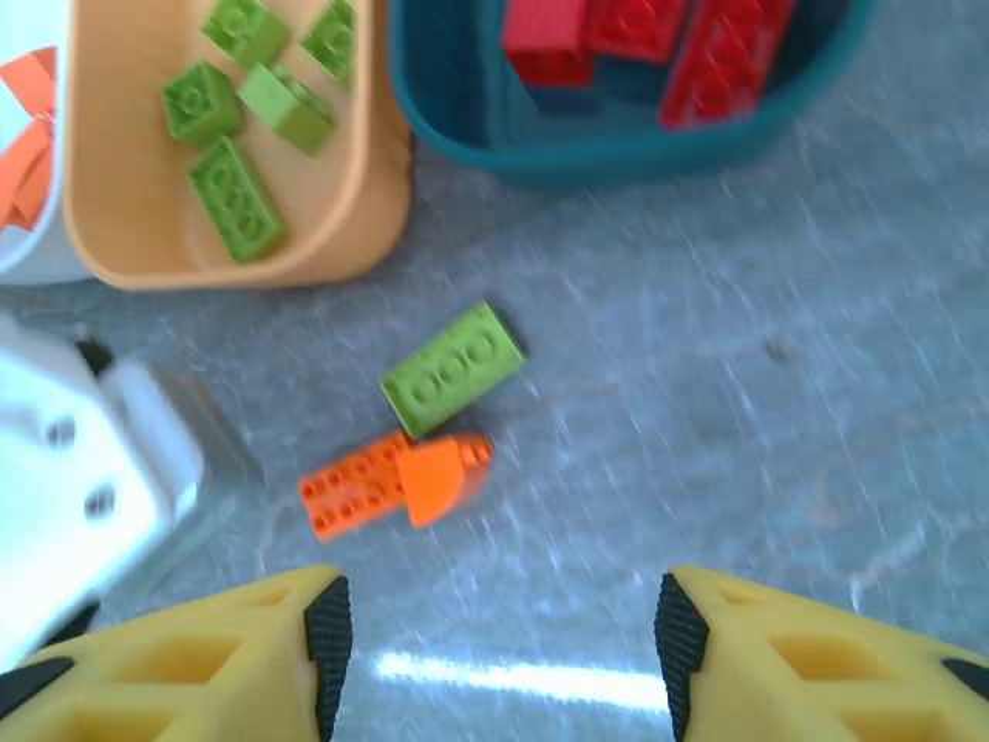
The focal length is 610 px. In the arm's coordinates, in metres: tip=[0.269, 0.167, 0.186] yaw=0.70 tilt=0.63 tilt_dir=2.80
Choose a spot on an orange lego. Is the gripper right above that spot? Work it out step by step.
Orange lego: at (444, 472)
Spot straight below the gripper: (645, 480)
Error right in the image ≈ -0.077 m
Error up in the image ≈ 0.005 m
Image right, in the arm's axes = (cos(yaw), sin(yaw)) = (cos(0.70), sin(0.70)) = (0.765, 0.644)
Image up, in the arm's axes = (-sin(yaw), cos(yaw)) = (-0.644, 0.765)
Move = error right * image right + error up * image up = -0.077 * (0.765, 0.644) + 0.005 * (-0.644, 0.765) = (-0.062, -0.046) m
New position = tip + move = (0.269, 0.167) + (-0.062, -0.046) = (0.207, 0.121) m
Distance to move = sqrt((-0.062)^2 + (-0.046)^2) = 0.077 m
Lined up (within 0.02 m)? 0.077 >= 0.02, so no
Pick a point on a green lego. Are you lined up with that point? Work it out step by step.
Green lego: at (475, 354)
Spot straight below the gripper: (645, 480)
Error right in the image ≈ -0.072 m
Error up in the image ≈ 0.054 m
Image right, in the arm's axes = (cos(yaw), sin(yaw)) = (cos(0.70), sin(0.70)) = (0.765, 0.644)
Image up, in the arm's axes = (-sin(yaw), cos(yaw)) = (-0.644, 0.765)
Move = error right * image right + error up * image up = -0.072 * (0.765, 0.644) + 0.054 * (-0.644, 0.765) = (-0.090, -0.005) m
New position = tip + move = (0.269, 0.167) + (-0.090, -0.005) = (0.179, 0.162) m
Distance to move = sqrt((-0.090)^2 + (-0.005)^2) = 0.090 m
Lined up (within 0.02 m)? 0.090 >= 0.02, so no
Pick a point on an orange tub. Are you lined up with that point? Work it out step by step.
Orange tub: at (142, 231)
Spot straight below the gripper: (645, 480)
Error right in the image ≈ -0.237 m
Error up in the image ≈ 0.120 m
Image right, in the arm's axes = (cos(yaw), sin(yaw)) = (cos(0.70), sin(0.70)) = (0.765, 0.644)
Image up, in the arm's axes = (-sin(yaw), cos(yaw)) = (-0.644, 0.765)
Move = error right * image right + error up * image up = -0.237 * (0.765, 0.644) + 0.120 * (-0.644, 0.765) = (-0.259, -0.061) m
New position = tip + move = (0.269, 0.167) + (-0.259, -0.061) = (0.010, 0.106) m
Distance to move = sqrt((-0.259)^2 + (-0.061)^2) = 0.266 m
Lined up (within 0.02 m)? 0.266 >= 0.02, so no
